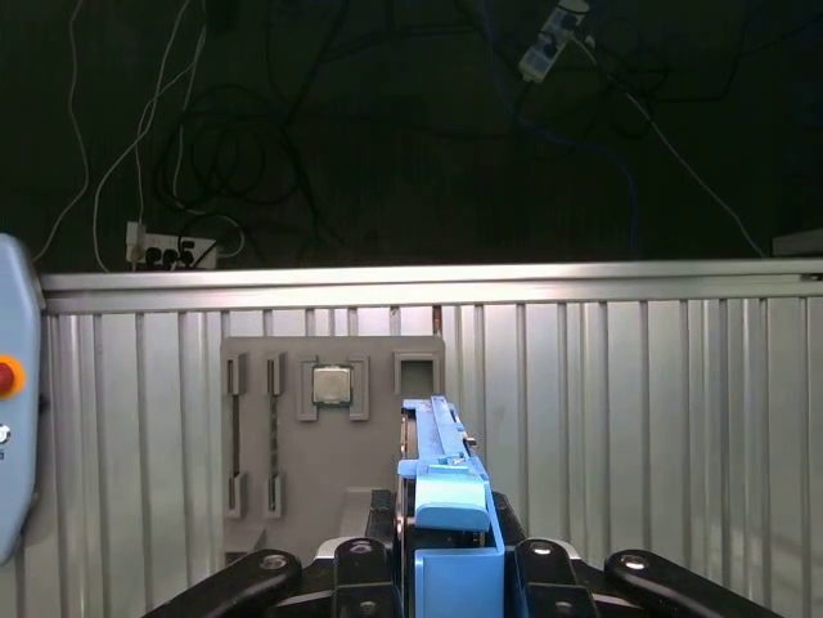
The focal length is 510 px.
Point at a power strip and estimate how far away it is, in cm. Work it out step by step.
Pixel: (158, 250)
Edges: (126, 241), (216, 262)
Size in pixels = √((216 − 126)² + (262 − 241)²) = 92 px
Physical size ≈ 22.4 cm
Depth = focal length × physical size / size in pixels = 510 × 22.4 / 92 = 124.2 cm
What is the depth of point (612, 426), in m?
0.490
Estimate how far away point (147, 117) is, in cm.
130.6
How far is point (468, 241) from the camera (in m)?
1.327
